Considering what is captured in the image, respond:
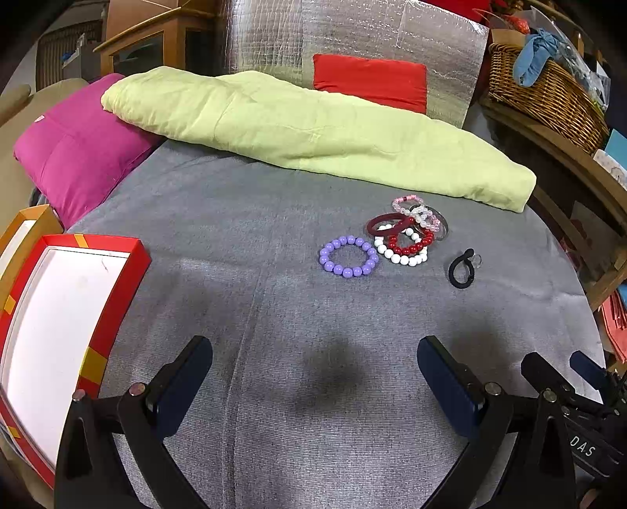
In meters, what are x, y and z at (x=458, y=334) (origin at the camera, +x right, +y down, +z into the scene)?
(0.133, 0.060, 0.184)

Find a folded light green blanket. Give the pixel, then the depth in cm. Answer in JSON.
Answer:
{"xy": [313, 129], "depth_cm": 31.3}

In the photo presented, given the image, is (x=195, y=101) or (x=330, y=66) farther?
(x=330, y=66)

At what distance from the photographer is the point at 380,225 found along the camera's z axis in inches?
10.88

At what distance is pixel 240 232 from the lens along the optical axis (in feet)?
0.81

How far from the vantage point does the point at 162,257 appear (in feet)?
0.70

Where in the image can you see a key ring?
(463, 269)

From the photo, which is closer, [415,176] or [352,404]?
[352,404]

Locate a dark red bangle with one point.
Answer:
(386, 225)

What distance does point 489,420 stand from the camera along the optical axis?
0.154ft

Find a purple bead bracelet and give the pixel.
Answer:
(348,257)

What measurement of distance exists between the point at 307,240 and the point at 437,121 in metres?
0.41

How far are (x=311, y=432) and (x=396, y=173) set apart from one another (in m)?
0.36

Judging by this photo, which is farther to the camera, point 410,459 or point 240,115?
point 240,115

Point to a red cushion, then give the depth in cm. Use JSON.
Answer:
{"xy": [370, 82], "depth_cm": 60.8}

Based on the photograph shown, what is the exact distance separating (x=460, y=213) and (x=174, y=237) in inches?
15.86

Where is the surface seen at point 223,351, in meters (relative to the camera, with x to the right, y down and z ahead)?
(-0.066, 0.062, 0.163)

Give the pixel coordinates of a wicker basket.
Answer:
[544, 90]

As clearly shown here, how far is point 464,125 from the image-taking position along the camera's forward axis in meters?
0.71

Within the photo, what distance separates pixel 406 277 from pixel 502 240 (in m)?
0.23

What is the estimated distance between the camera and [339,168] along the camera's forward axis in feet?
1.14

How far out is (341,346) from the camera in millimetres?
175

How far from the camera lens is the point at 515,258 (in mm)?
273
